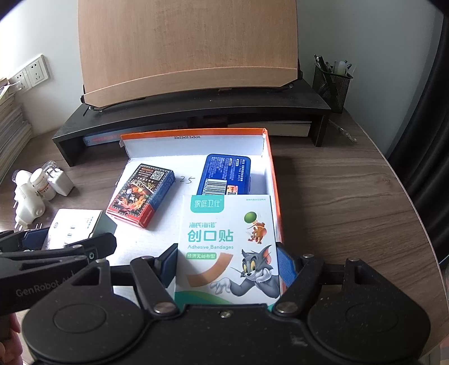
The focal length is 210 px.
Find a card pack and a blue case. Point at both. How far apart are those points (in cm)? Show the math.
Card pack: at (140, 193), depth: about 25.4 cm
Blue case: at (224, 174), depth: about 24.7 cm
Difference in the image plane: about 11.1 cm
Depth difference = 25.4 - 24.7 = 0.7 cm
Straight-line distance = sqrt(difference in the image plane^2 + depth difference^2) = sqrt(11.1^2 + 0.7^2) = 11.1 cm
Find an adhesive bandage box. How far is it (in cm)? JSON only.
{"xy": [229, 244], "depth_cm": 12.8}
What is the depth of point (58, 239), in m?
0.141
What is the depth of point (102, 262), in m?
0.079
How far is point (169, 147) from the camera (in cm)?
31.1
